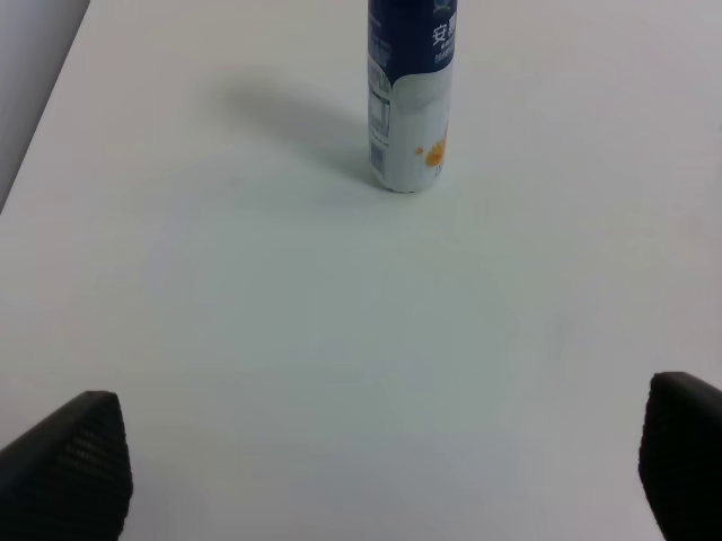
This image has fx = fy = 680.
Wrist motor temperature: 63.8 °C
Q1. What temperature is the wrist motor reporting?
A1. The wrist motor is reporting 63.8 °C.

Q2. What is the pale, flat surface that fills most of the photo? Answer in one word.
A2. Table

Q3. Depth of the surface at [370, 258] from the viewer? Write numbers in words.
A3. thirty-eight centimetres

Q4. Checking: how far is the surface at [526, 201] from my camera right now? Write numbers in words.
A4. forty-one centimetres

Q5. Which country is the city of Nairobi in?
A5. Kenya

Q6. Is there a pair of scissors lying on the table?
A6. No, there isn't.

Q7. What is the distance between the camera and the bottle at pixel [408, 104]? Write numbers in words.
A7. thirty-five centimetres

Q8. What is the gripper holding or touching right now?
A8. The gripper isn't holding or touching anything.

